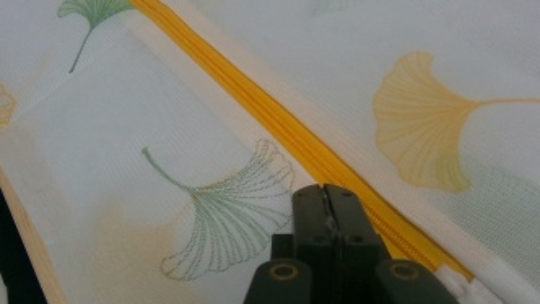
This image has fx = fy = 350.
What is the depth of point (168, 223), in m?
0.118
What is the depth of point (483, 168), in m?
0.107
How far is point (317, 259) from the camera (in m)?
0.075
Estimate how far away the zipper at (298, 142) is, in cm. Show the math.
Physical span: about 1.1 cm
Opposite edges: (289, 153), (310, 130)
Span in pixels = sqrt((310 - 289)^2 + (153 - 130)^2) = 31 px
Depth = focal length * physical span / span in pixels = 350 * 1.1 / 31 = 12.4 cm
